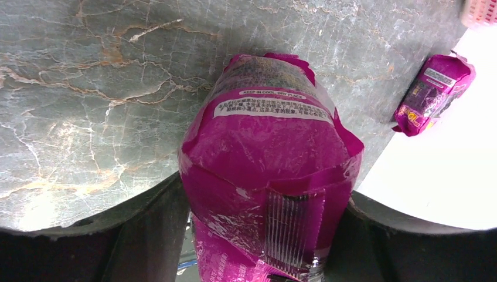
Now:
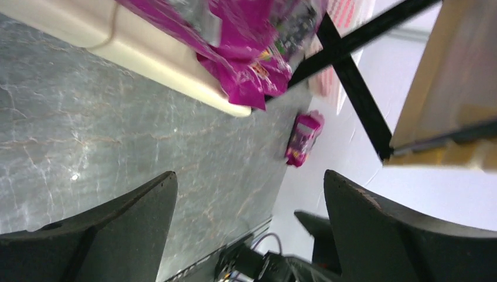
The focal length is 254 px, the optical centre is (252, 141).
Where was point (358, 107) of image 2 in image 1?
out of view
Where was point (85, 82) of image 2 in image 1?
out of view
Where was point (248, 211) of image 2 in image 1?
hidden
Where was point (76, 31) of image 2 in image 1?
out of view
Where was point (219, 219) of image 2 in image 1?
hidden
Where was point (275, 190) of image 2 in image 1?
[367, 165]
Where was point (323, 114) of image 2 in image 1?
[474, 67]
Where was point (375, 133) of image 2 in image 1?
out of view
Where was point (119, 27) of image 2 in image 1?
out of view
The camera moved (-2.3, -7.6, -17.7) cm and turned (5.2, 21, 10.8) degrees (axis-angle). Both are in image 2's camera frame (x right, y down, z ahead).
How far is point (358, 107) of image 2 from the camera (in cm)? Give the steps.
Match in image 1: out of view, so can't triangulate
Depth ~ 32.7 cm
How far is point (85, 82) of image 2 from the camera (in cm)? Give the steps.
Match in image 1: out of view, so can't triangulate
Depth ~ 16.9 cm
